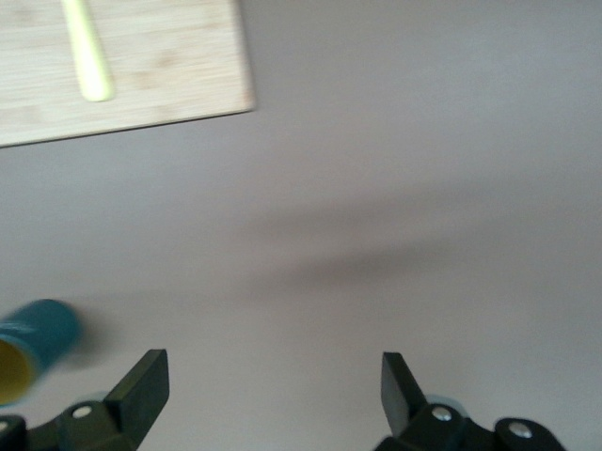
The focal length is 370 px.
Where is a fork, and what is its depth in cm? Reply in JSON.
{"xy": [86, 46], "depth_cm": 38.3}
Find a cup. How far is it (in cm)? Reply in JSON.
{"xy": [32, 343], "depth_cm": 36.0}
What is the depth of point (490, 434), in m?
0.102
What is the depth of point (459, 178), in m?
0.471
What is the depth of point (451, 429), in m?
0.097
